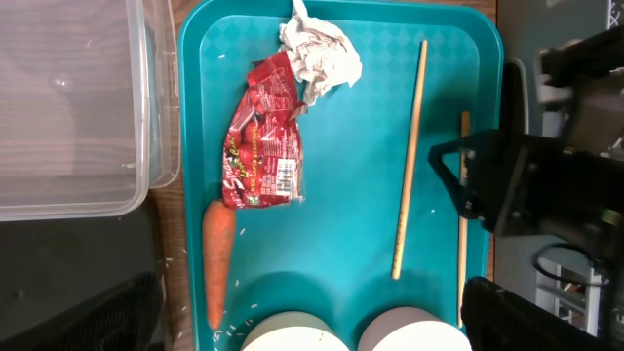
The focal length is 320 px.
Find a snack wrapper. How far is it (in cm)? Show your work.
Pixel: (263, 150)
Endpoints: (261, 207), (266, 57)
Span in pixels = √((266 − 261)² + (207 − 57)²) = 150 px
Real span ≈ 12.7 cm
Distance = focal length × real span ÷ span in pixels = 320 × 12.7 ÷ 150 = 27.1 cm
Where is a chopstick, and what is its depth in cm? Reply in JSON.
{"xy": [404, 214], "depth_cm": 32.8}
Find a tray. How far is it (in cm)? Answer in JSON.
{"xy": [315, 245], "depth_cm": 32.1}
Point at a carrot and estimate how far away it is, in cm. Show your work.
Pixel: (219, 215)
Endpoints: (204, 264), (229, 264)
Span in pixels = 229 − 204 = 25 px
Real span ≈ 2.2 cm
Distance = focal length × real span ÷ span in pixels = 320 × 2.2 ÷ 25 = 28.2 cm
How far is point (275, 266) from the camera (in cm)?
31.8
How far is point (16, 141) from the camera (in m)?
0.271
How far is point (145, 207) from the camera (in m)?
0.277
